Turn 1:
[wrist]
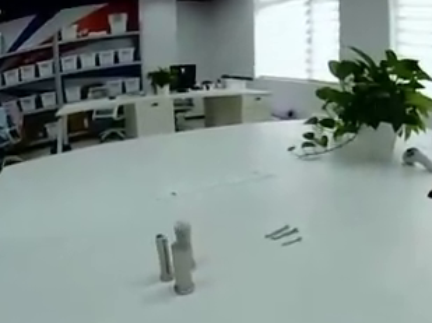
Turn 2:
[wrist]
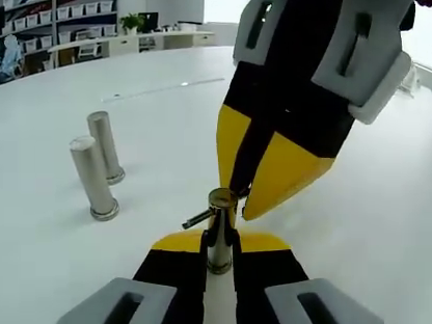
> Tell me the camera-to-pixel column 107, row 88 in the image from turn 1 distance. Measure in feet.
Its depth is about 15.8 feet.
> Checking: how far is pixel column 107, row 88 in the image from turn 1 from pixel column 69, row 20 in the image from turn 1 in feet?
roughly 5.4 feet
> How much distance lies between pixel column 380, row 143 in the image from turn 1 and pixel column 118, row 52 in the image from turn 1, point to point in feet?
Around 16.2 feet.
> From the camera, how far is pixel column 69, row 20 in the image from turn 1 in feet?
I'd estimate 14.9 feet.
